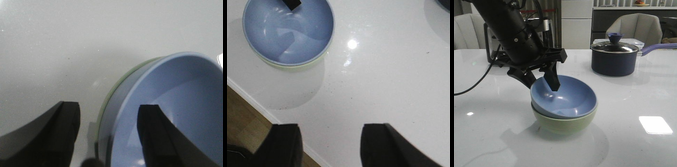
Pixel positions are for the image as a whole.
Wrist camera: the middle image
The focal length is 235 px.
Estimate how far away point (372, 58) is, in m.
0.416
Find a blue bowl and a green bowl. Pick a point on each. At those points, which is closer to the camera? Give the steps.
Blue bowl: at (294, 26), depth ≈ 40.2 cm
Green bowl: at (289, 66), depth ≈ 33.7 cm
Depths: 33.7 < 40.2
Closer: green bowl
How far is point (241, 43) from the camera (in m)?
0.413
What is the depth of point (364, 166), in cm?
10.6
